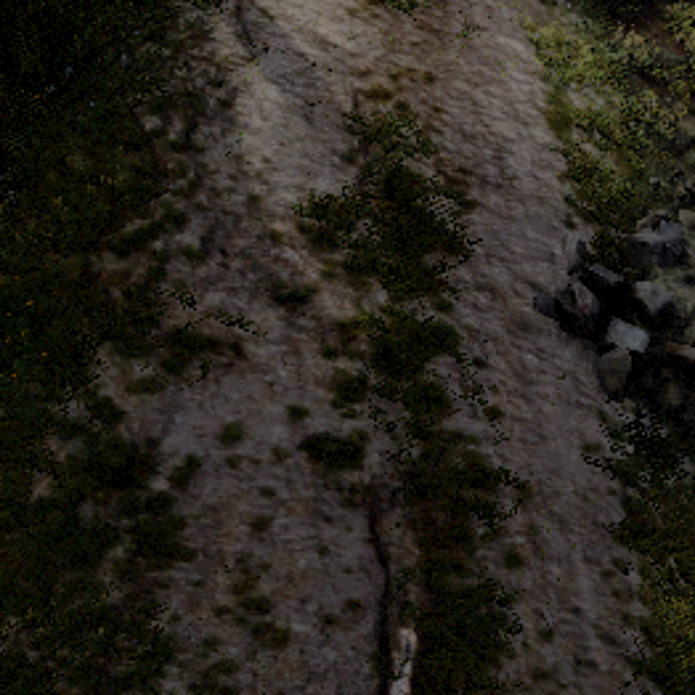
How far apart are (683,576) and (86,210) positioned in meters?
4.48

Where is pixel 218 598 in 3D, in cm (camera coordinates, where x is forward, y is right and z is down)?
(437, -64, 130)

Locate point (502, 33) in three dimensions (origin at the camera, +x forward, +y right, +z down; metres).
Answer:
(8.22, 1.52, -2.96)

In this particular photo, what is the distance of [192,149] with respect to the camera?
629 cm

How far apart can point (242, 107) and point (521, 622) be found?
4.30 meters

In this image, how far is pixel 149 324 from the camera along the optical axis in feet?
17.3

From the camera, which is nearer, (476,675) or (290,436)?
(476,675)

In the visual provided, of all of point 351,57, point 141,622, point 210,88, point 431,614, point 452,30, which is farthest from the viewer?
point 452,30

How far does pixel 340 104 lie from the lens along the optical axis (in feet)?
23.0

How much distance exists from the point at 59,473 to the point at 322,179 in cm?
291

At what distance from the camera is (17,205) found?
19.2ft

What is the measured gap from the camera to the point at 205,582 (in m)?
4.41

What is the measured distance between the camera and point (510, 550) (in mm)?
4843

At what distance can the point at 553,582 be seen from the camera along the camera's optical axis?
475 cm

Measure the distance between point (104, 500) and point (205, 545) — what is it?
573mm

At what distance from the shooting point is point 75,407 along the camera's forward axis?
4.94m

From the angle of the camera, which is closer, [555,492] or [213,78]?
[555,492]

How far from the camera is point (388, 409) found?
210 inches

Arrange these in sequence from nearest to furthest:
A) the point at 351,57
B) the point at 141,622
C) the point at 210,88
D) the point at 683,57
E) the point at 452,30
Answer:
the point at 141,622
the point at 210,88
the point at 351,57
the point at 452,30
the point at 683,57

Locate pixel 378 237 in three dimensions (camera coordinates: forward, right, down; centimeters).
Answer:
(622, 25, -77)

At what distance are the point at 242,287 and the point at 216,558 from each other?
1.87 meters

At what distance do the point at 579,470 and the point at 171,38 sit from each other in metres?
4.62

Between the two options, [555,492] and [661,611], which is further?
[555,492]
